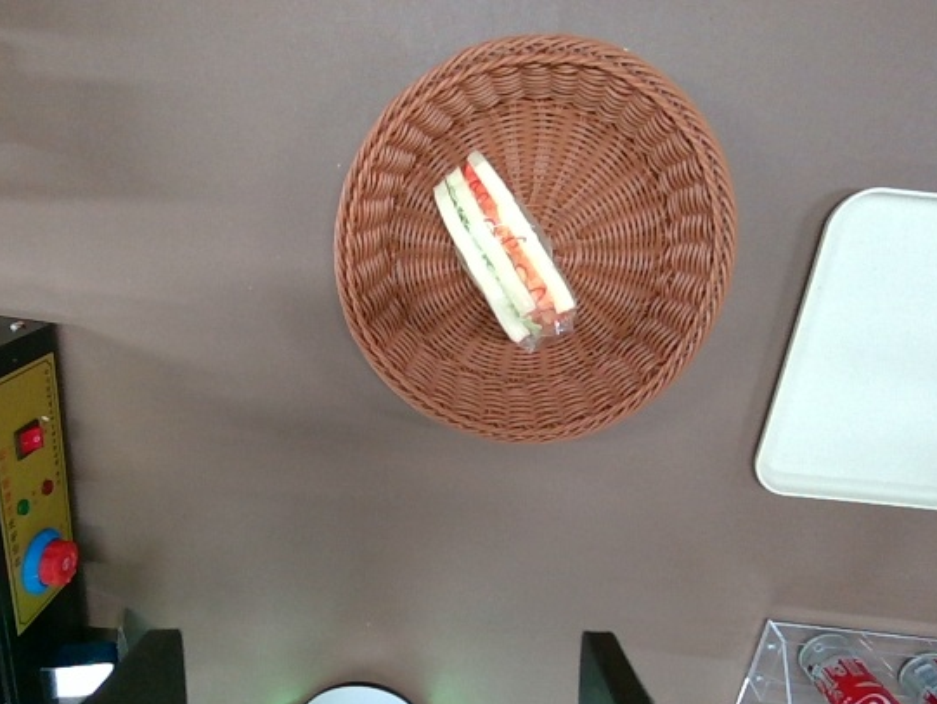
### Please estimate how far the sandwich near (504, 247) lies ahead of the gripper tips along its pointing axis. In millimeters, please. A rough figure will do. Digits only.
316

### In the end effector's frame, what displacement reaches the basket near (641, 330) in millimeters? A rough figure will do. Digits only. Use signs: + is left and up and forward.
(-181, +65, +398)

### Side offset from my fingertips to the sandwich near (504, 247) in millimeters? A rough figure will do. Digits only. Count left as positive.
-59

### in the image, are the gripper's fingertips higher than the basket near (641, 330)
no

